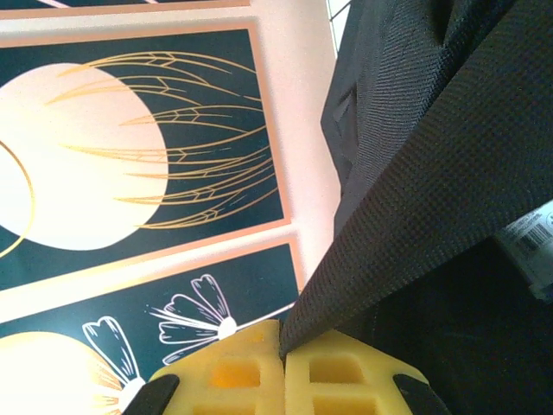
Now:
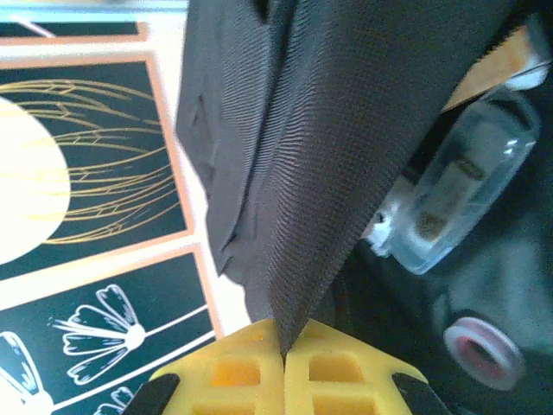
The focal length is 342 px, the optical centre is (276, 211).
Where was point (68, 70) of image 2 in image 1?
[169, 40]
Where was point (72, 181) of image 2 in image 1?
[169, 163]
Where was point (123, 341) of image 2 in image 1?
[216, 333]
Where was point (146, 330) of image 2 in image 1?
[238, 324]
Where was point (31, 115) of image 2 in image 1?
[132, 90]
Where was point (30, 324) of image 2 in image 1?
[129, 310]
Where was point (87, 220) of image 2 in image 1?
[184, 205]
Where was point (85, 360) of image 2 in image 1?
[179, 349]
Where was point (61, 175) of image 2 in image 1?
[159, 156]
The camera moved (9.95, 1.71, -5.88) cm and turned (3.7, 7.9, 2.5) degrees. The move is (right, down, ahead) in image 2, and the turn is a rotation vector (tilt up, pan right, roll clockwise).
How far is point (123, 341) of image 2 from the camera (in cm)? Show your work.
Same point in image 1: (216, 333)
Lens distortion: small
Without the rotation = (216, 333) rotated by (-3.7, -7.9, -2.5) degrees = (170, 367)
Parallax in x = 170 - 123 = 47 px
Pixels from centre = 170 - 276 = -106 px
Depth = (focal length * move right - pixels from centre * move ahead) / parallax = (342 * 9.95 - (-106) * (-5.88)) / 47 = (3402.9 - 623.28) / 47 = 2779.62 / 47 = 59.1 cm
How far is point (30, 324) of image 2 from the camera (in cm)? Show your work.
Same point in image 1: (129, 310)
Lens distortion: small
Without the rotation = (129, 310) rotated by (-3.7, -7.9, -2.5) degrees = (71, 351)
Parallax in x = 71 - 30 = 41 px
Pixels from centre = 71 - 276 = -205 px
Depth = (focal length * move right - pixels from centre * move ahead) / parallax = (342 * 9.95 - (-205) * (-5.88)) / 41 = (3402.9 - 1205.4) / 41 = 2197.5 / 41 = 53.6 cm
